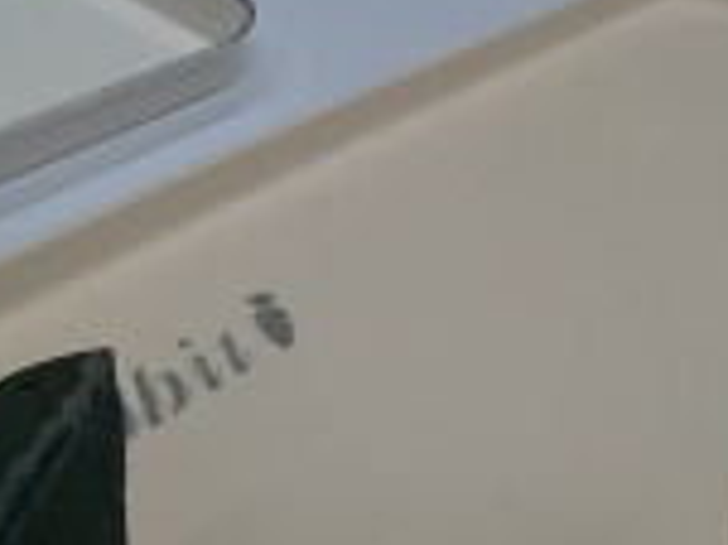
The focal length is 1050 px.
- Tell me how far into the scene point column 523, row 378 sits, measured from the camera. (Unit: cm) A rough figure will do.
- 24 centimeters
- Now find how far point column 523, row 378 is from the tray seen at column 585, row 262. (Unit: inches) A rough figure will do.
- 2 inches
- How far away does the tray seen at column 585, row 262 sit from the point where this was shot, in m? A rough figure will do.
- 0.28 meters
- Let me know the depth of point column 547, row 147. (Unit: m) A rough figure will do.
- 0.32 meters
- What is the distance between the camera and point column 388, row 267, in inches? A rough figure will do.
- 11 inches
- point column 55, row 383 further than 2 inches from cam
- yep
